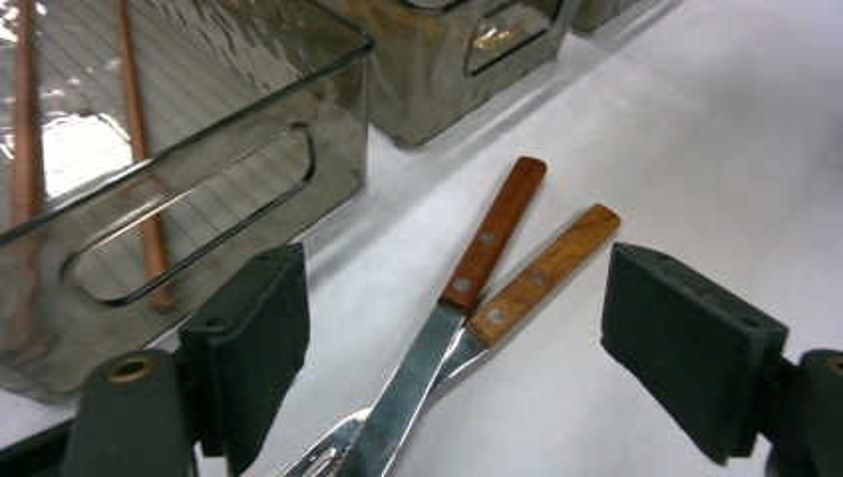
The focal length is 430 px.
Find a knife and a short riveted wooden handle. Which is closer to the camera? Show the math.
Knife: at (370, 456), depth ≈ 14.1 cm
Short riveted wooden handle: at (460, 295), depth ≈ 17.0 cm
Depths: 14.1 < 17.0
Closer to the camera: knife
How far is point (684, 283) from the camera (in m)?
0.077
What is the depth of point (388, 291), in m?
0.182
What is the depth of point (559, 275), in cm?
18.2
